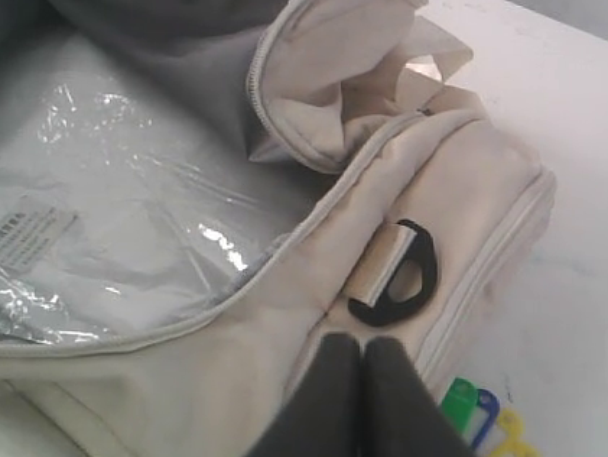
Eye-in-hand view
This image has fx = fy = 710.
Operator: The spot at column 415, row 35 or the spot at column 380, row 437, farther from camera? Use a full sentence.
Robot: From the camera's viewpoint, the farther of the spot at column 415, row 35 and the spot at column 380, row 437 is the spot at column 415, row 35.
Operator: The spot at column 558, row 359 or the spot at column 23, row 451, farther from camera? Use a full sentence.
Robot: From the camera's viewpoint, the farther of the spot at column 558, row 359 and the spot at column 23, row 451 is the spot at column 558, row 359.
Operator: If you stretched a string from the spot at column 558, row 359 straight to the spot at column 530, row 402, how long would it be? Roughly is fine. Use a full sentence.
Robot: The actual distance between the spot at column 558, row 359 and the spot at column 530, row 402 is close to 0.04 m.
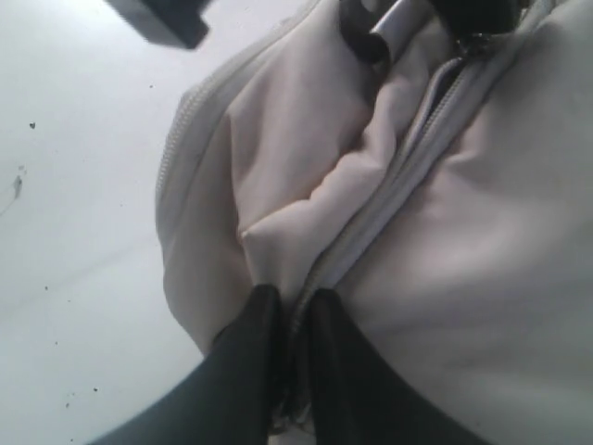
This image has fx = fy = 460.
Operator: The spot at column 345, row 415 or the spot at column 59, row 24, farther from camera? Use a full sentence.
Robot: From the camera's viewpoint, the farther of the spot at column 345, row 415 and the spot at column 59, row 24 is the spot at column 59, row 24.
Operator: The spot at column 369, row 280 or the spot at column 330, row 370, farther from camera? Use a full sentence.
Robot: From the camera's viewpoint, the farther of the spot at column 369, row 280 and the spot at column 330, row 370 is the spot at column 369, row 280.
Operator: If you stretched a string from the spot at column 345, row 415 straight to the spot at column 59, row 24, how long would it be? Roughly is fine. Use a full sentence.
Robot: The actual distance between the spot at column 345, row 415 and the spot at column 59, row 24 is close to 0.39 m.
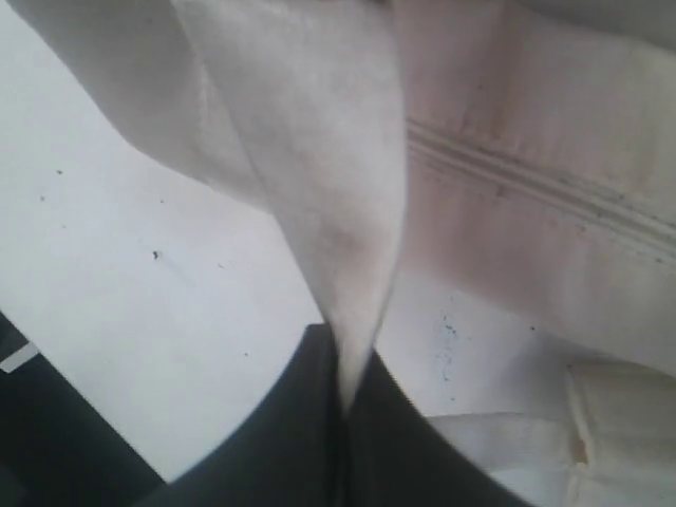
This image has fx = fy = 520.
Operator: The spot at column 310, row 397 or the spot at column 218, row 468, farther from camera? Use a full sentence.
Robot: From the camera's viewpoint, the farther of the spot at column 310, row 397 and the spot at column 218, row 468 is the spot at column 310, row 397.
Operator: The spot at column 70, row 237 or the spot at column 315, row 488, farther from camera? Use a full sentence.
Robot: From the camera's viewpoint, the farther of the spot at column 70, row 237 and the spot at column 315, row 488 is the spot at column 70, row 237.
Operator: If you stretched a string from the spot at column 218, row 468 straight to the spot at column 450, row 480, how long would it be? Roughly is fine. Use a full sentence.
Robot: The actual distance between the spot at column 218, row 468 and the spot at column 450, row 480 is close to 0.03 m.
